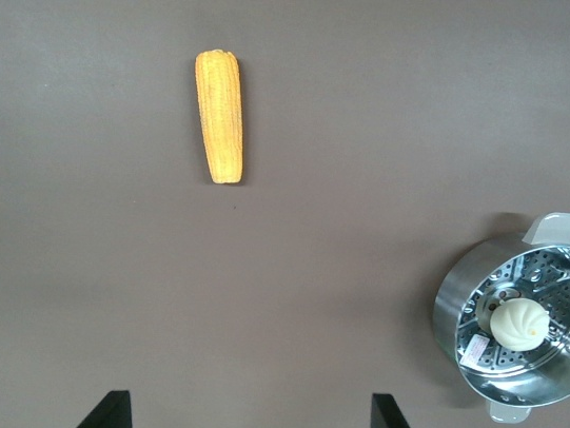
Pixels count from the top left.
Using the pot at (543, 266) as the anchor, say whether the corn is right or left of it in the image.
Left
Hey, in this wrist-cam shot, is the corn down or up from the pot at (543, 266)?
Up
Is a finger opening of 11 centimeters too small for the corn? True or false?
False
